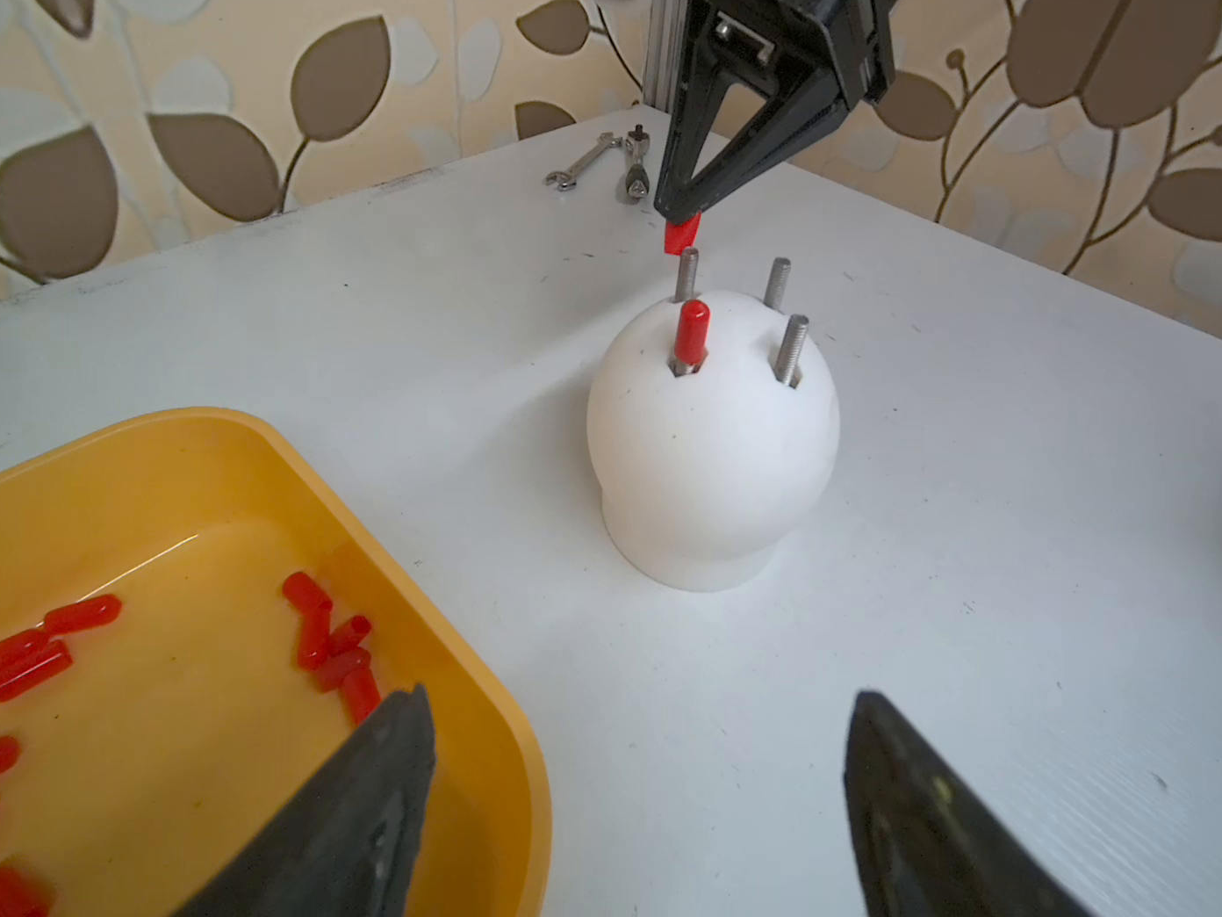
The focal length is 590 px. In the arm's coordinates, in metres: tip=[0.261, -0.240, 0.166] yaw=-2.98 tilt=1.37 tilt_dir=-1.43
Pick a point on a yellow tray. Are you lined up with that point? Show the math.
Yellow tray: pixel (180, 732)
Going straight down, the gripper lands: below the picture
Offset right in the picture ≈ -0.160 m
Offset up in the picture ≈ 0.055 m
Picture right, in the arm's axes = (cos(yaw), sin(yaw)) = (cos(-2.98), sin(-2.98)) = (-0.987, -0.161)
Picture up, in the arm's axes = (-sin(yaw), cos(yaw)) = (0.161, -0.987)
Move = offset right × picture right + offset up × picture up = -0.160 × (-0.987, -0.161) + 0.055 × (0.161, -0.987) = (0.167, -0.029) m
Goal = tip + move = (0.261, -0.240) + (0.167, -0.029) = (0.428, -0.269) m
Length of the move = √(0.167² + (-0.029)²) = 0.169 m
Lined up (within 0.02 m)? 0.169 ≥ 0.02, so no
